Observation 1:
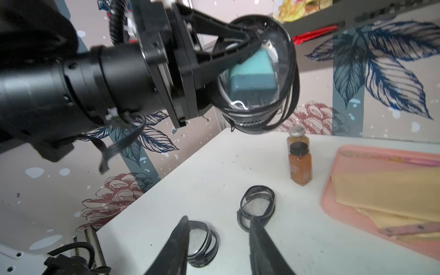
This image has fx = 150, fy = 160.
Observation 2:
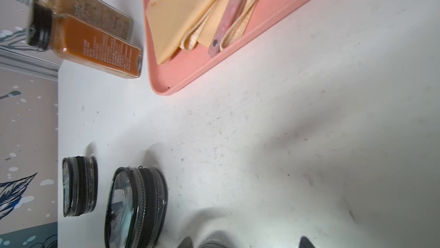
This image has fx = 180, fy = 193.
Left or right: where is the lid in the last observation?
left
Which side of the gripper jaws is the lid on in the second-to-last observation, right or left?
right
